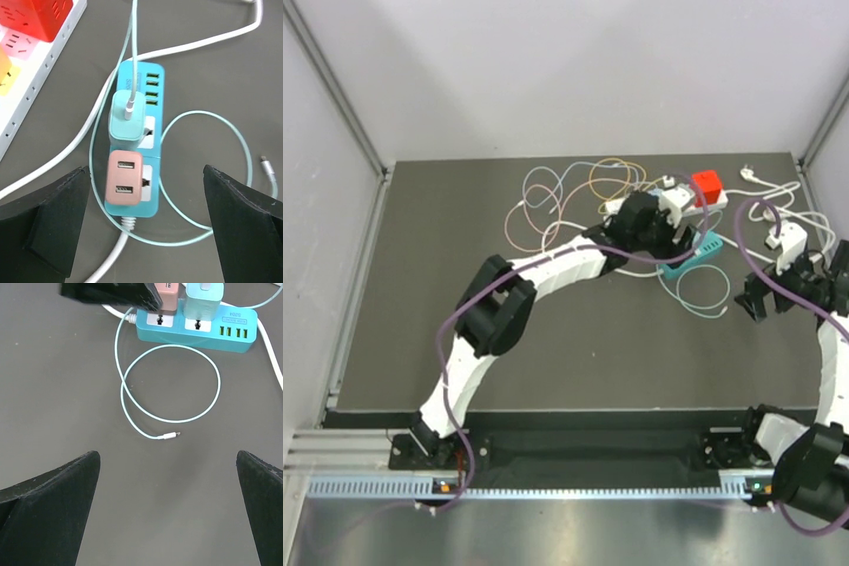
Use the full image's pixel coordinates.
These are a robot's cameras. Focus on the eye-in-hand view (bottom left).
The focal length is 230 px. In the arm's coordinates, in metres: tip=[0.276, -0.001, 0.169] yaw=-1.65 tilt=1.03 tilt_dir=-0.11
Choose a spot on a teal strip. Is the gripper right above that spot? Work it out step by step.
Teal strip: pixel (220, 326)
Going straight down, the gripper lands at: (161, 460)
Offset right in the picture ~ 0.074 m
Offset up in the picture ~ 0.172 m
Picture right, in the arm's axes = (cos(yaw), sin(yaw)) = (cos(-1.65), sin(-1.65)) = (-0.079, -0.997)
Picture up, in the arm's axes = (-sin(yaw), cos(yaw)) = (0.997, -0.079)
Move = offset right * picture right + offset up * picture up = 0.074 * (-0.079, -0.997) + 0.172 * (0.997, -0.079) = (0.166, -0.087) m
New position = tip + move = (0.276, -0.001) + (0.166, -0.087) = (0.442, -0.088) m
Length of the move = sqrt(0.166**2 + (-0.087)**2) = 0.187 m
Lined up (within 0.02 m)? 0.187 >= 0.02, so no
